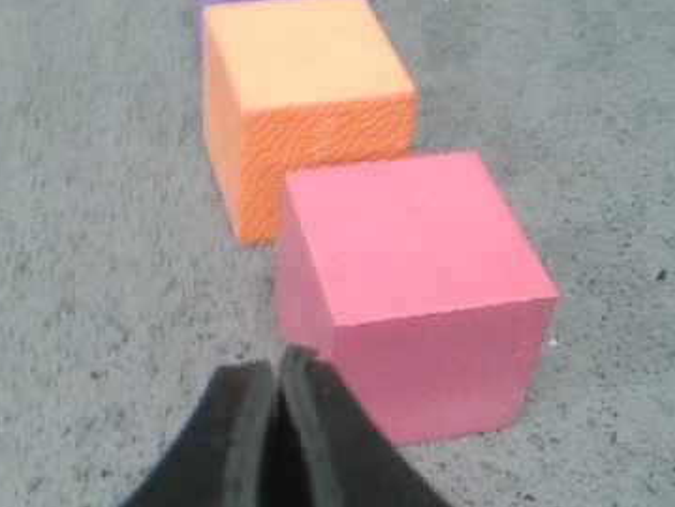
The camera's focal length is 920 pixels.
The point at (508, 10) appears at a camera distance of 0.451 m.
Measured from the camera, the point at (256, 134) is 0.290 m away.
The point at (508, 10) and the point at (8, 342) sit about 0.289 m from each other.
The image puts the point at (580, 173) at a depth of 0.366 m.
